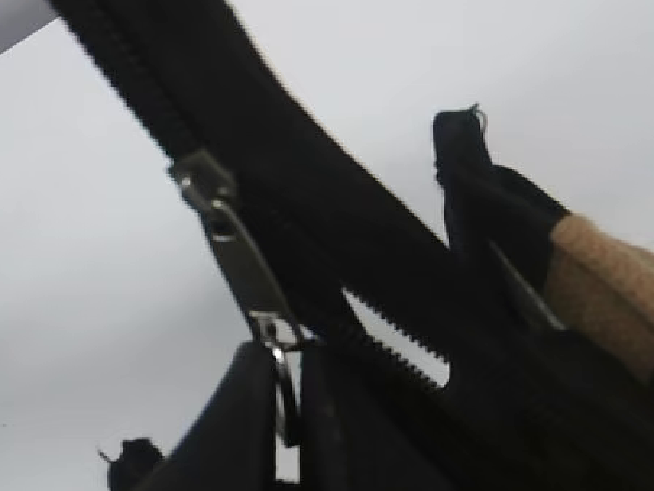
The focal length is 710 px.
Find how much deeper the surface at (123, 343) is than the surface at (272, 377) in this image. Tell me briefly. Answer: I'd say 249 millimetres.
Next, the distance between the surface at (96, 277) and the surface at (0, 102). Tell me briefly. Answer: Straight line: 182 millimetres.
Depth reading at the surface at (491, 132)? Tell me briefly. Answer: Approximately 338 millimetres.
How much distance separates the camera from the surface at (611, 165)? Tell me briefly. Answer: 310 millimetres.
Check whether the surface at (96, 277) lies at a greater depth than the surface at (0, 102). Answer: No.
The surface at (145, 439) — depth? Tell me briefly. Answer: Maybe 322 millimetres.
